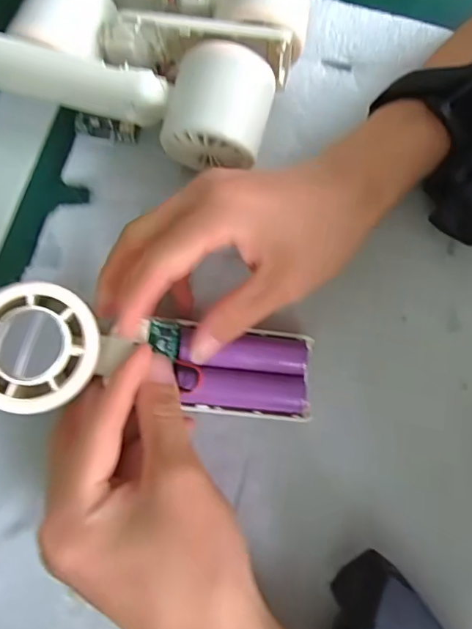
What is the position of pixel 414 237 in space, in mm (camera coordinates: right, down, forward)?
(103, -50, 275)

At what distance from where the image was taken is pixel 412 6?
0.397 metres

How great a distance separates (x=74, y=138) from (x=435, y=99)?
204 millimetres

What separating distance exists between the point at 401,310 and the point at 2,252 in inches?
9.27

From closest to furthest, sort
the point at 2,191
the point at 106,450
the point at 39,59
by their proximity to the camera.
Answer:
the point at 106,450
the point at 39,59
the point at 2,191

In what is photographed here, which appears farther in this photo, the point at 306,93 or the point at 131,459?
the point at 306,93

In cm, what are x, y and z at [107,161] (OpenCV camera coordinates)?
(-7.9, -9.6, 26.3)

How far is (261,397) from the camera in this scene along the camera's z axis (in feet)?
0.801

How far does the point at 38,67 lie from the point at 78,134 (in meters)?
0.044

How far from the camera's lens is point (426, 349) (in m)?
0.274

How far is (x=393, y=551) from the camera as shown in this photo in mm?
257

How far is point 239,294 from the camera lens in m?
0.215

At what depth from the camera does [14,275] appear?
0.266 meters

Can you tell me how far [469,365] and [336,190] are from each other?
13.0 centimetres

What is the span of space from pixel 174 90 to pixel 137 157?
0.049 m

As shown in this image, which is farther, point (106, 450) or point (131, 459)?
point (131, 459)

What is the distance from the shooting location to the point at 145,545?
181 millimetres

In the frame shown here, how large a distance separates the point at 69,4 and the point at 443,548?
14.29 inches

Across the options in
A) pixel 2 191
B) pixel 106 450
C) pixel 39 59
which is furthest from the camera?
pixel 2 191

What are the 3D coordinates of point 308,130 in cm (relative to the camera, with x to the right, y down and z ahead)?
(4.5, -12.1, 28.0)

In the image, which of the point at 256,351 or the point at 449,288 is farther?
the point at 449,288

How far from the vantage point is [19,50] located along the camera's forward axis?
0.220 m

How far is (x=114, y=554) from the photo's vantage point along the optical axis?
7.10 inches
